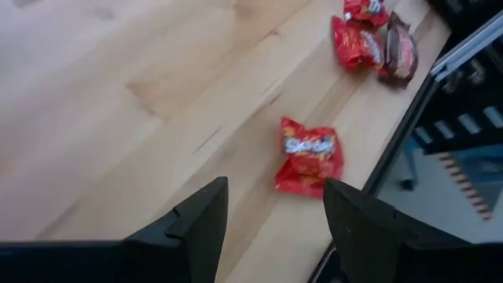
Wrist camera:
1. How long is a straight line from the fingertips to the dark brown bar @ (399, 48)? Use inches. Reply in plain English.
The distance from the fingertips to the dark brown bar @ (399, 48) is 11.5 inches.
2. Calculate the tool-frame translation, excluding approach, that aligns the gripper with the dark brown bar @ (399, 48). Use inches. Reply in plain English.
To line the gripper up with the dark brown bar @ (399, 48) in its own frame, it should move 6.6 inches right and 2.4 inches up.
